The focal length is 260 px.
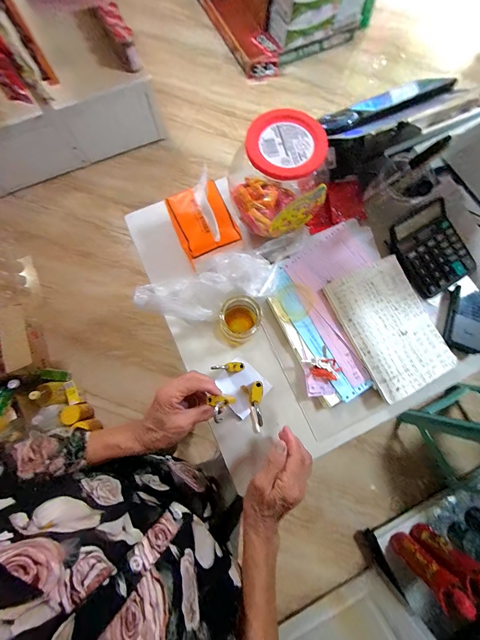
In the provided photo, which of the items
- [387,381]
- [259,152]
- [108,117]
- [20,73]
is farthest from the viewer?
[108,117]

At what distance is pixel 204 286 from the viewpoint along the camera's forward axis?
0.426m

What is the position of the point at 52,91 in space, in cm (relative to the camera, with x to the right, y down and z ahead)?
(-80.0, -97.3, 111.6)

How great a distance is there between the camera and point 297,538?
1.076 meters

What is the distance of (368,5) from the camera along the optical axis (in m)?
1.576

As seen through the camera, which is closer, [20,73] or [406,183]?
[406,183]

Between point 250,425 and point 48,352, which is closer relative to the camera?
point 250,425

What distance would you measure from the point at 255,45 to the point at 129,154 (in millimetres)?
1085

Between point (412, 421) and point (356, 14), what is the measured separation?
2.353 m

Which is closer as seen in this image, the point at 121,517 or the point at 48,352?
the point at 121,517

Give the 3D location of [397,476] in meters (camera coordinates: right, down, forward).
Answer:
(0.662, 0.657, 1.103)

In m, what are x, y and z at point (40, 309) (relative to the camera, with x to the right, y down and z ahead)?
(-0.992, -0.052, 1.302)

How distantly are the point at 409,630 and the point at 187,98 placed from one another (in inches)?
94.65

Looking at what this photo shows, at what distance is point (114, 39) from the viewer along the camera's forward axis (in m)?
1.147

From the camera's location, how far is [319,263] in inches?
17.36

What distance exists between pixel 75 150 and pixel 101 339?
3.434 feet

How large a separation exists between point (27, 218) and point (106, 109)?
0.750m

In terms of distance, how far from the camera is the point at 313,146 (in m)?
0.330

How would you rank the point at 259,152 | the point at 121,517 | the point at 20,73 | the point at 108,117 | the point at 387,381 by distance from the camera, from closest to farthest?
the point at 121,517
the point at 259,152
the point at 387,381
the point at 20,73
the point at 108,117

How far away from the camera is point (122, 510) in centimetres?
27.9

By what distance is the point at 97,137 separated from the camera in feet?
4.685

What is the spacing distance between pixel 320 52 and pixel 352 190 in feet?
6.339

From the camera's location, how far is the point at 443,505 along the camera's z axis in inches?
40.92
